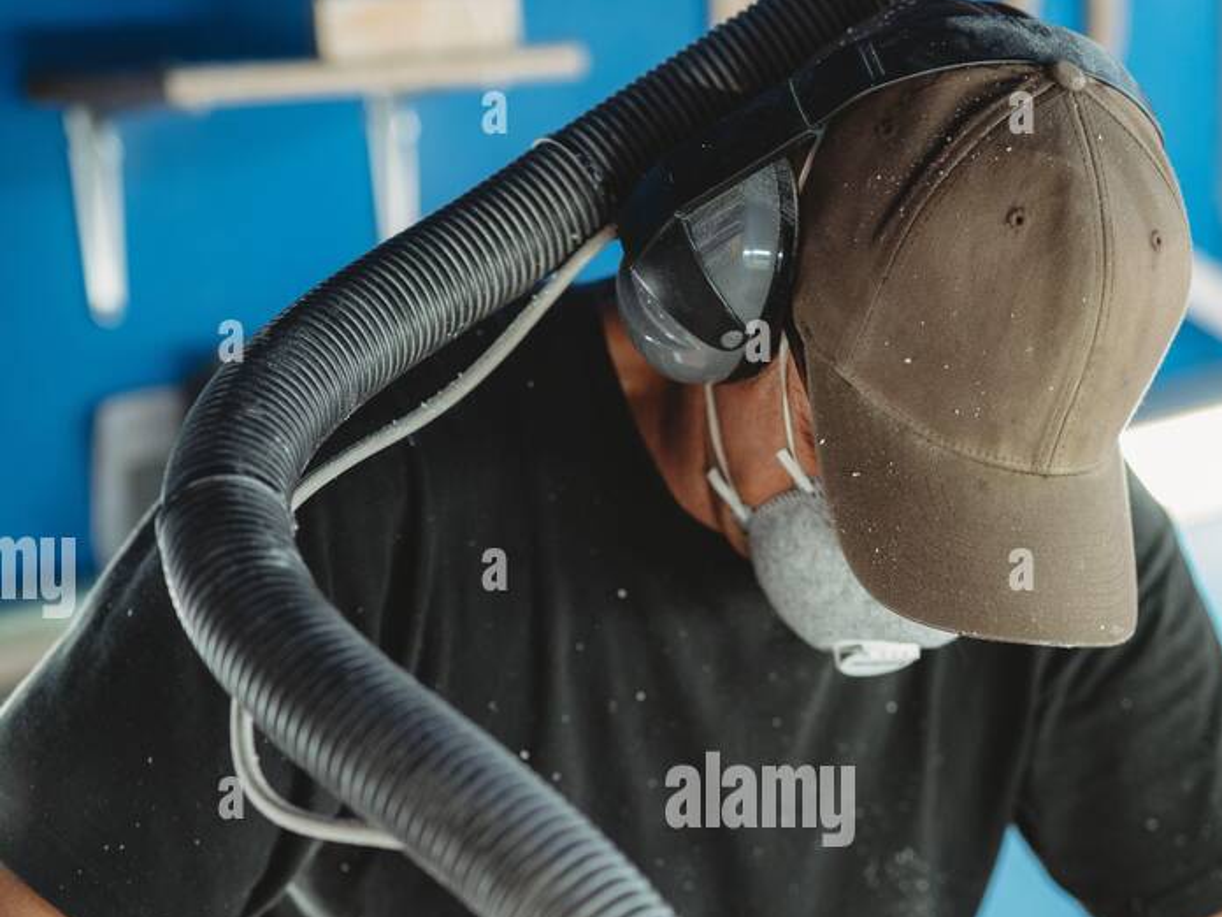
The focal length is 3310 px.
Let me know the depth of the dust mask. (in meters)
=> Maybe 1.52 meters.
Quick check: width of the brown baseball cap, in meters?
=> That'd be about 0.16 meters.
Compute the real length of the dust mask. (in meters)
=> I'd say 0.16 meters.
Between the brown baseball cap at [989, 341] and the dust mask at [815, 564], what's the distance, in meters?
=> About 0.17 meters.
